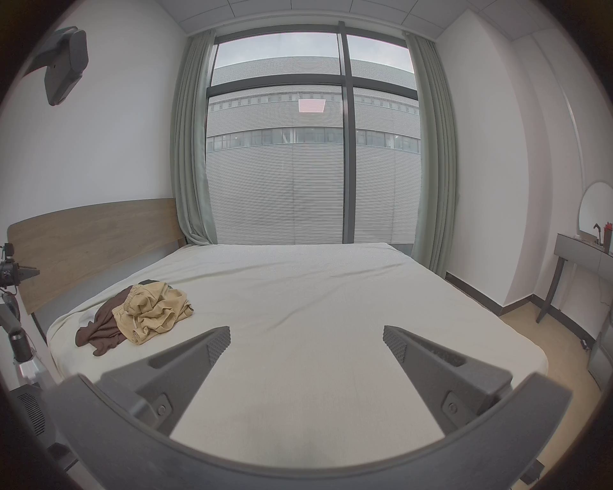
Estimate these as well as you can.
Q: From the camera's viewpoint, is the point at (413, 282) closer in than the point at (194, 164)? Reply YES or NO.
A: YES
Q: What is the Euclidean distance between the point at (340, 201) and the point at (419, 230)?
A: 0.82m
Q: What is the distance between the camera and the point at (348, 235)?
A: 1.50m
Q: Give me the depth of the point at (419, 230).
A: 1.40m
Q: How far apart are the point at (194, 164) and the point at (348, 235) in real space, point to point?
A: 1.56m
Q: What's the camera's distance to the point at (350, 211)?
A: 1.45m
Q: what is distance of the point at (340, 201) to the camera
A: 1.55m
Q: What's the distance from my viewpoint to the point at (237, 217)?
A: 1.53m
